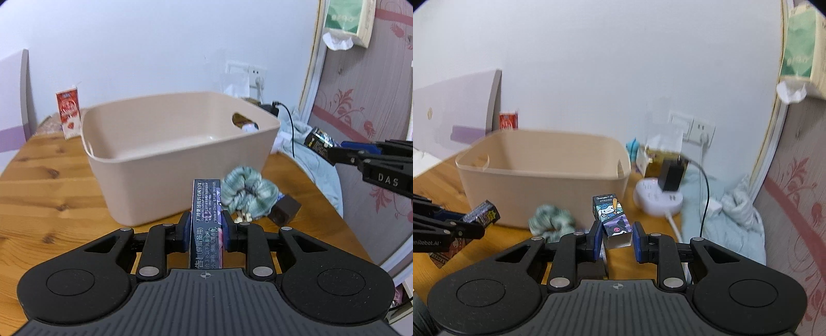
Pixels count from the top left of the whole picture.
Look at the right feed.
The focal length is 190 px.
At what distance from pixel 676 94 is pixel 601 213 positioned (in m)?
0.611

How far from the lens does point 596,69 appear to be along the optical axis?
626 mm

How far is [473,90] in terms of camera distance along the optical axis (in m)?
0.699

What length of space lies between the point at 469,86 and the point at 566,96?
60.0cm

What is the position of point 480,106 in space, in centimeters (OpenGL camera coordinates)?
(-66.9, 36.5, -71.1)

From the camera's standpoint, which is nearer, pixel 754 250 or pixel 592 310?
pixel 592 310

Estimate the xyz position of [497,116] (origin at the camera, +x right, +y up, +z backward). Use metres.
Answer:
(-0.605, 0.332, -0.798)

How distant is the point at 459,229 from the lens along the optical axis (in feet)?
0.470

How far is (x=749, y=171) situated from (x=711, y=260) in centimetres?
77.7

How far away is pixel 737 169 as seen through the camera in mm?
667

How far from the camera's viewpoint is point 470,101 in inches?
28.19

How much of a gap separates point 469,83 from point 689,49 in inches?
41.36

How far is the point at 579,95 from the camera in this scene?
2.250 feet

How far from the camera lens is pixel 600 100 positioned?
2.231 feet

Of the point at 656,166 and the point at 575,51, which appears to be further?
the point at 575,51

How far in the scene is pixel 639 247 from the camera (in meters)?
0.099

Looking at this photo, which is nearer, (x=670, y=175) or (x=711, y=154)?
(x=670, y=175)

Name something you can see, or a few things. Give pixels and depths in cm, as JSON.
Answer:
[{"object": "cartoon-printed box", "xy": [612, 217], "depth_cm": 14.1}, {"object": "white power strip", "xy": [655, 199], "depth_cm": 40.0}, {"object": "pale blue cloth", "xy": [730, 219], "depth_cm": 52.4}, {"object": "black charger", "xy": [671, 175], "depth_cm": 40.8}]
